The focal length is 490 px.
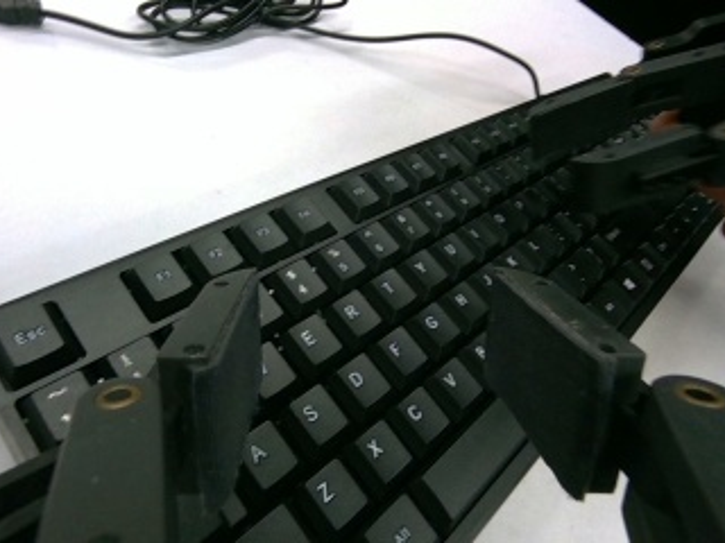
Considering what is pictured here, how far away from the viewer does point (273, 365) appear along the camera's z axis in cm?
14.2

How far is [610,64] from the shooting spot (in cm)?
44.5

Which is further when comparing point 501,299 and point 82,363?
point 82,363

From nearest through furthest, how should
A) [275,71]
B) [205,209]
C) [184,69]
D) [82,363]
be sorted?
[82,363], [205,209], [184,69], [275,71]

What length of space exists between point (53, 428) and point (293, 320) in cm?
7.2

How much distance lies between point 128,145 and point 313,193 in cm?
8.1

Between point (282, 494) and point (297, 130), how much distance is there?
173 mm

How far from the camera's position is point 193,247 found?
0.504 feet

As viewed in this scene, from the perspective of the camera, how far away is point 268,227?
16.9 cm

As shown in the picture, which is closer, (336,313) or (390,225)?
(336,313)

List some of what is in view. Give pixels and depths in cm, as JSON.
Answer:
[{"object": "letter keys", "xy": [390, 290], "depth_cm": 17.4}]

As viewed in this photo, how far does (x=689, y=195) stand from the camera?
0.31m

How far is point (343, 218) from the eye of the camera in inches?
7.52

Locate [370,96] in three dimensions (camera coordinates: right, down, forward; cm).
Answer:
(0.4, -10.1, 28.3)

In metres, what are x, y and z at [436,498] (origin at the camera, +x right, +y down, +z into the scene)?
(0.021, 0.065, 0.140)

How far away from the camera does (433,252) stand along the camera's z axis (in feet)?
0.64

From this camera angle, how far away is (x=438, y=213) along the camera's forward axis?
207 millimetres

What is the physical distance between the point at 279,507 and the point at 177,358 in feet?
0.24
